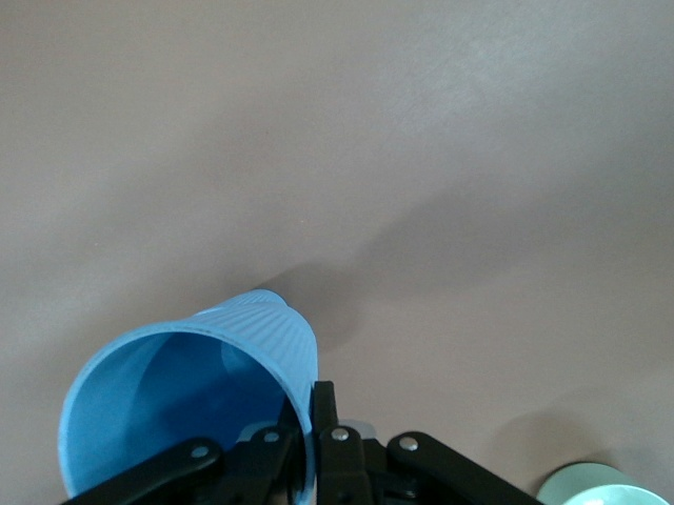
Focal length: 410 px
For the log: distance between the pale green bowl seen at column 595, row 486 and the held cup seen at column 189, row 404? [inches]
Roughly 13.9in in a straight line.
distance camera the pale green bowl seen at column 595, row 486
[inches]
Somewhere near 13.7in.
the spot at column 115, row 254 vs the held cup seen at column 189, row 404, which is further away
The spot at column 115, row 254.
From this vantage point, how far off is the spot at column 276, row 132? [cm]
Roughly 34.7cm.
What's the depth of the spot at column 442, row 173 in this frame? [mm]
Depth: 346mm.
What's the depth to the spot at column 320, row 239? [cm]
Approximately 36.1cm.
